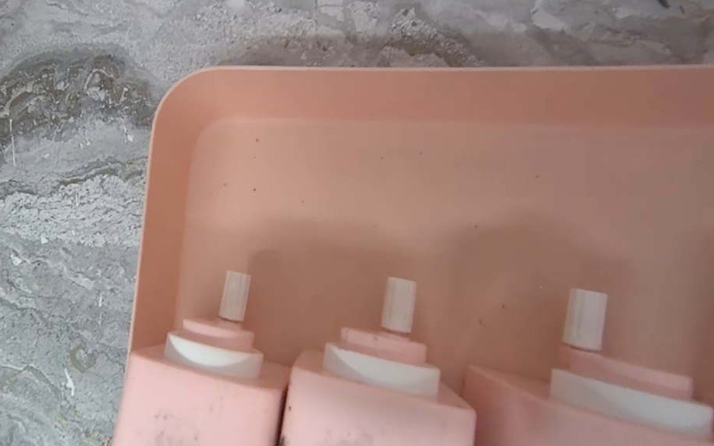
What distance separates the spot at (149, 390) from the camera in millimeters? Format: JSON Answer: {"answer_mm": 160}
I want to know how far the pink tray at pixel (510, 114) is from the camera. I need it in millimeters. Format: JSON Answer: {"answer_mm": 251}
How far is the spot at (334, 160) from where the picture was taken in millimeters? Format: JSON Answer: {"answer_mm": 252}
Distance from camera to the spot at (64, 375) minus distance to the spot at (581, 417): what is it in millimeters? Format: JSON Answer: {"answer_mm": 67}
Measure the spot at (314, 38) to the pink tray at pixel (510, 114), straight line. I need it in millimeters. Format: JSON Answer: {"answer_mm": 92}
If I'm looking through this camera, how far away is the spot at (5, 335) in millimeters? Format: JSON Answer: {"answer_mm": 234}
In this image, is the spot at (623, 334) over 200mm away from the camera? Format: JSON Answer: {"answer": true}
